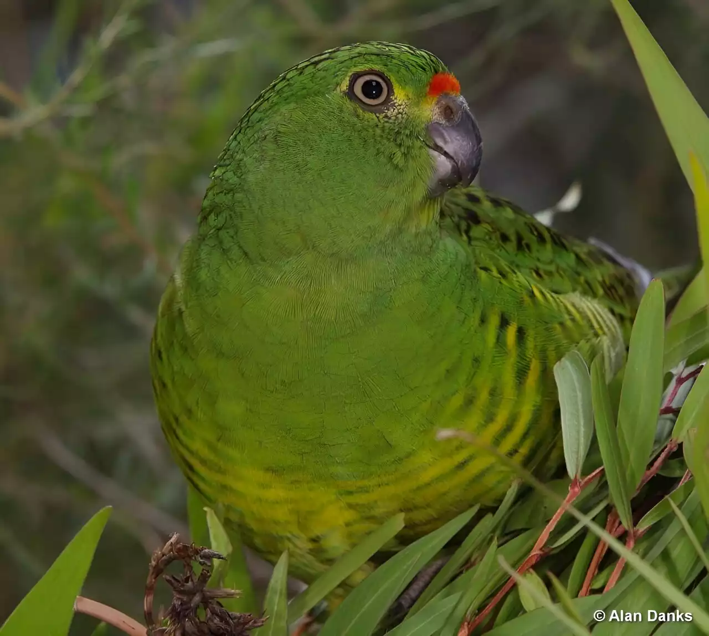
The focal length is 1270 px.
Prompt: Depth of the green leaf @ x=641, y=386 from the viewer, in centimetres? Number only.
Response: 22.8

Prompt: Is the gap between the camera and the green parrot @ x=368, y=314 smaller than 50 cm?
Response: Yes

Prompt: Please tell me the depth of the point at x=402, y=159 as seen from the camera. (in centimetres) Number only.
Response: 25.6

